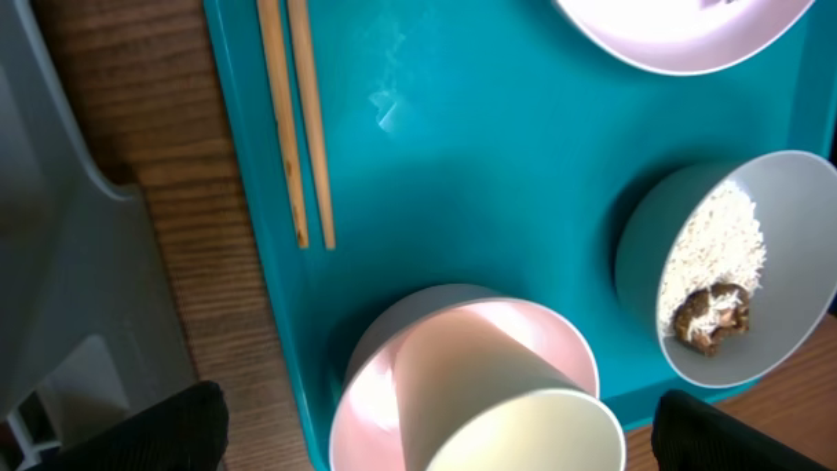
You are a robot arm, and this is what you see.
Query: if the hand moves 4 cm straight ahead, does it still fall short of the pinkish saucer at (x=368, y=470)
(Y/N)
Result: Y
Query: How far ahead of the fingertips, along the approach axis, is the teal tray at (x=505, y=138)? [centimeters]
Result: 13.6 cm
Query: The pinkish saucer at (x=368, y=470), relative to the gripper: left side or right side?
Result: Left
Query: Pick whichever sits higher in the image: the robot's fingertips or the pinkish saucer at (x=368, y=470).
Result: The robot's fingertips
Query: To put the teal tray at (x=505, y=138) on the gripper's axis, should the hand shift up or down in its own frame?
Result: Up
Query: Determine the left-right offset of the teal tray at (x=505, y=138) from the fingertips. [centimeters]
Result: 3.0 cm to the right
